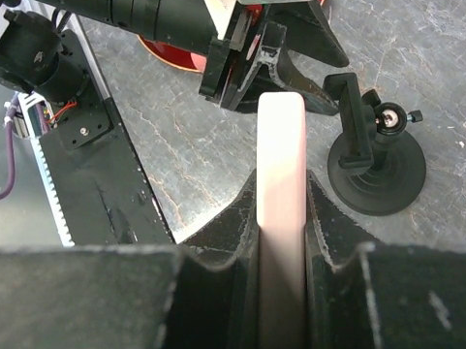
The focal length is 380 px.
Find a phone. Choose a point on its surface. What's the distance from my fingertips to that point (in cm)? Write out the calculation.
Where the fingertips would meet: pixel (285, 179), depth ≈ 14.9 cm
Phone: pixel (280, 148), depth ≈ 9.2 cm
Ahead = object depth - fingertip depth = 9.2 - 14.9 = -5.7 cm
Right of the fingertips ≈ 0.0 cm
Down from the fingertips ≈ -1.5 cm
Distance = √(ahead² + right² + down²) = √((-5.7)² + 0.0² + (-1.5)²) = 5.9 cm
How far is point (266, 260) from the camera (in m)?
0.089
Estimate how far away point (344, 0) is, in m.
0.535
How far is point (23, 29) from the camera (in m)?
0.422
